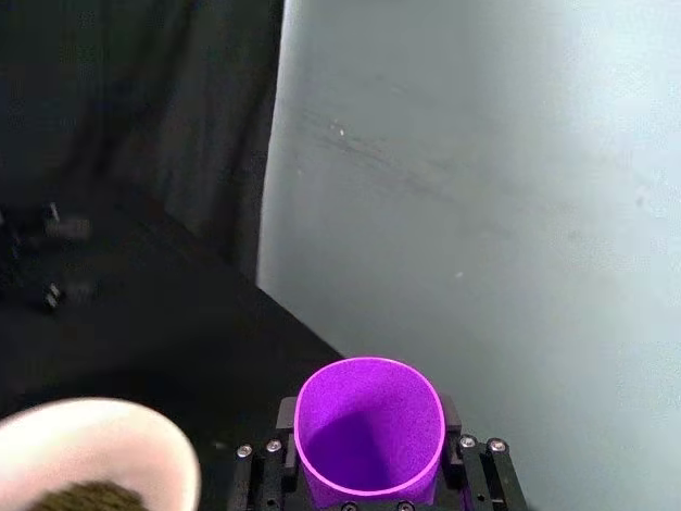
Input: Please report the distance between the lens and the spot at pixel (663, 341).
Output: About 54.5cm.
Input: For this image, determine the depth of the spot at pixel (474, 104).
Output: I'd say 64.4cm.
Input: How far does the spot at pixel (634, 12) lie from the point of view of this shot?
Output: About 50.6cm from the camera.
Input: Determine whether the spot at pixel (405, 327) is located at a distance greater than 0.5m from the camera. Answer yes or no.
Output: Yes
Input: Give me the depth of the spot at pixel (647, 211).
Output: The spot at pixel (647, 211) sits about 53.0cm away.
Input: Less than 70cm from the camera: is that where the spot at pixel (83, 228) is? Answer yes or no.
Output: Yes
